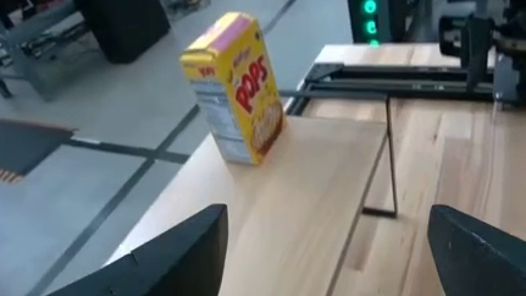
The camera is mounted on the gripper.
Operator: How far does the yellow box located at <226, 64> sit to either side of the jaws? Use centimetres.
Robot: left: 7.0 centimetres
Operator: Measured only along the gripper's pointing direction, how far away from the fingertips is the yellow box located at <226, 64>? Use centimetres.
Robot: about 23.8 centimetres
